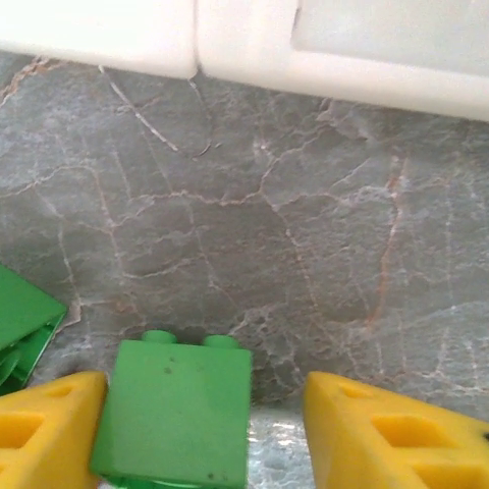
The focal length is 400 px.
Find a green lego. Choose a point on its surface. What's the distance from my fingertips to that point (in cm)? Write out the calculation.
Where the fingertips would meet: pixel (207, 390), depth: about 9.3 cm
Green lego: pixel (172, 413), depth: about 8.4 cm
Ahead = object depth - fingertip depth = 8.4 - 9.3 = -0.9 cm
Right of the fingertips: about -0.7 cm
Down from the fingertips: about 0.1 cm
Total distance = sqrt(ahead^2 + right^2 + down^2) = sqrt((-0.9)^2 + (-0.7)^2 + 0.1^2) = 1.1 cm
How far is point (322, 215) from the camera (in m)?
0.099
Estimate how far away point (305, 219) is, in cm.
10.0
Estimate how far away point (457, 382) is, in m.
0.100
